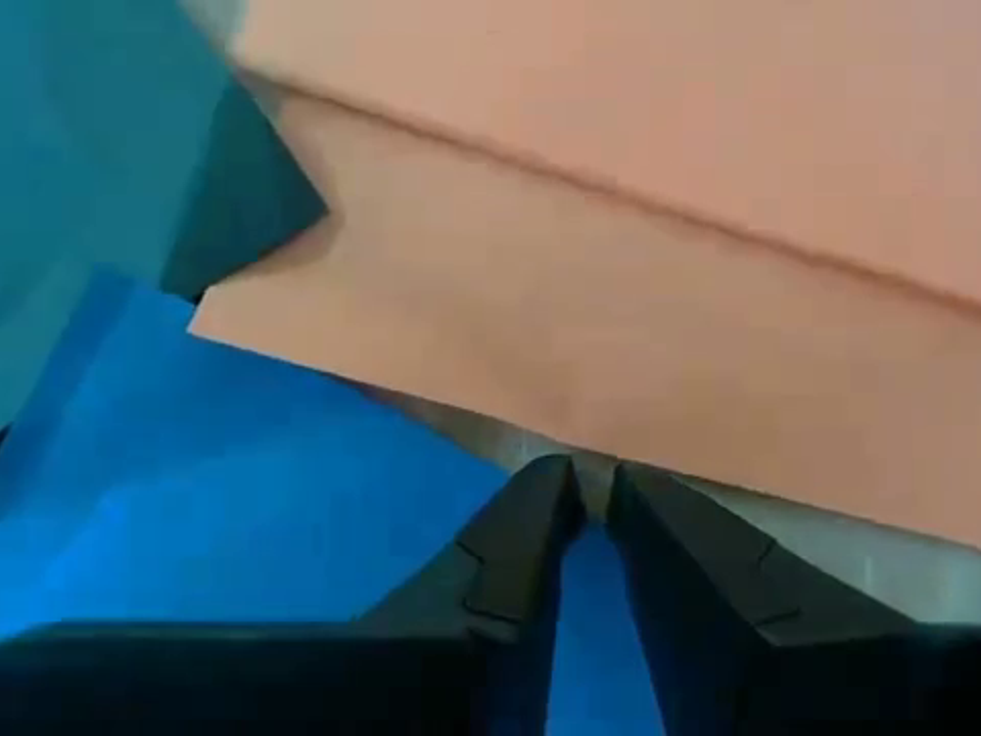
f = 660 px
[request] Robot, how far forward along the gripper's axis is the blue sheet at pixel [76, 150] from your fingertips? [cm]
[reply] Approximately 1.8 cm
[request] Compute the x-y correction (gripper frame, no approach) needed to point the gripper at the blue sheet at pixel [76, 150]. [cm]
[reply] Left by 8.5 cm; up by 5.3 cm
